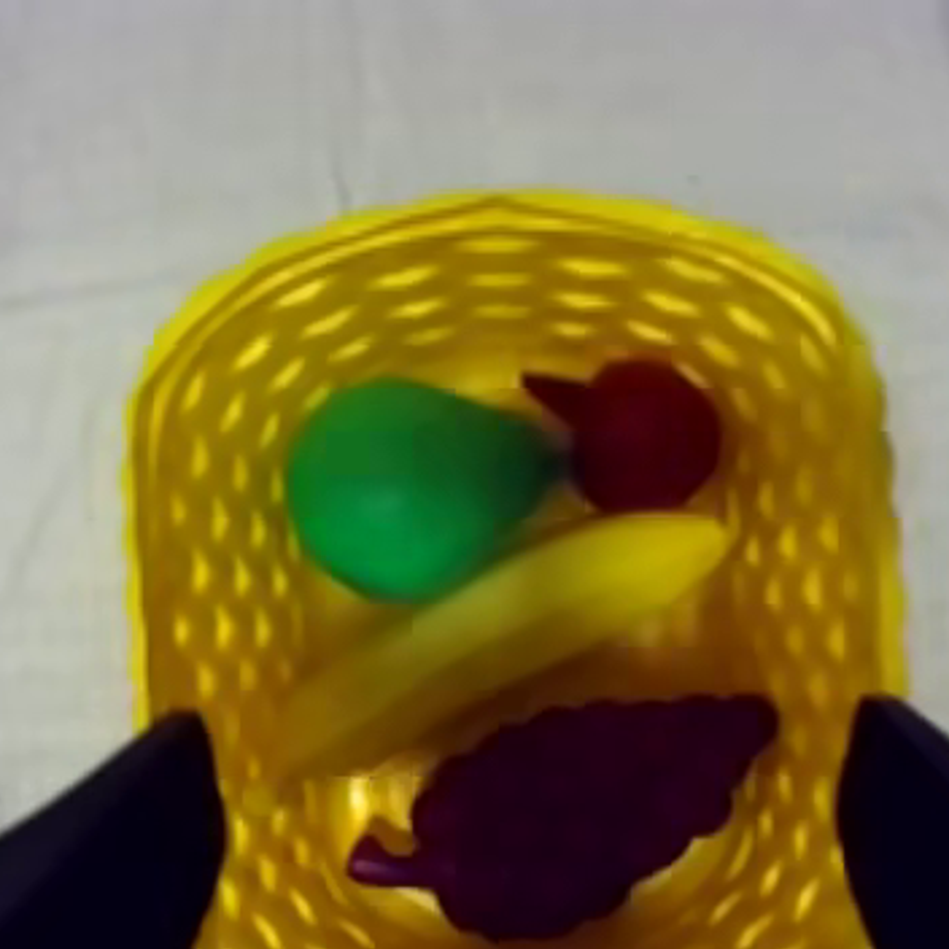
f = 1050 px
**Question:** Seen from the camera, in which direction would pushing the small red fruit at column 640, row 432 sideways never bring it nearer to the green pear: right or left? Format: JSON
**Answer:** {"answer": "right"}

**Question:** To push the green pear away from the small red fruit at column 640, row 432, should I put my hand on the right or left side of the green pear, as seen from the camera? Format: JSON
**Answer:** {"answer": "right"}

